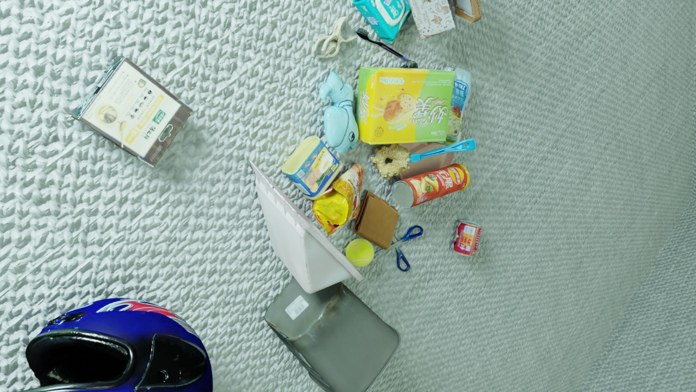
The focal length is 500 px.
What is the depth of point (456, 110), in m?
1.206
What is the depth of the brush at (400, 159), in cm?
115.5
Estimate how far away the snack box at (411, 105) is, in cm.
109.1
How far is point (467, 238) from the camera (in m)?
1.398
